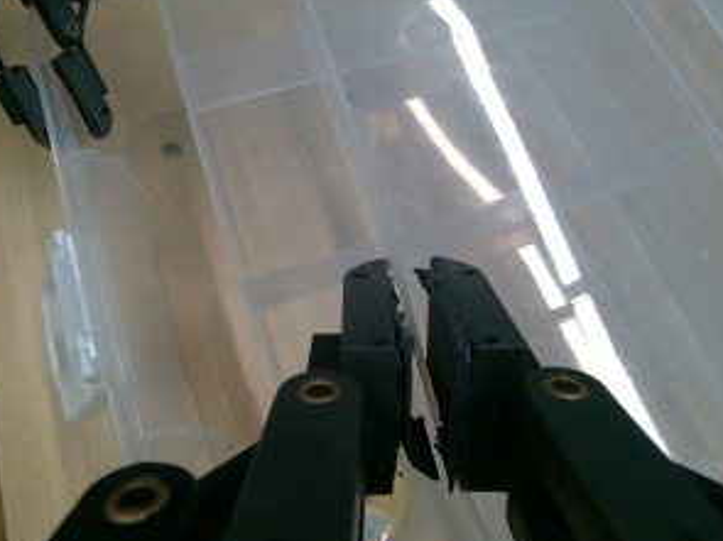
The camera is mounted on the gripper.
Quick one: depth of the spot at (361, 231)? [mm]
320 millimeters.
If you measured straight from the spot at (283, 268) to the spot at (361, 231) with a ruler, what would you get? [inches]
2.0 inches.
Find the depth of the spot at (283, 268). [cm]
31.1 centimeters.
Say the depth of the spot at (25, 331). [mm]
293 millimeters.
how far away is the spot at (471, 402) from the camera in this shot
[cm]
7.6 centimeters.
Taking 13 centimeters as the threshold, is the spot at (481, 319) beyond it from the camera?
No.
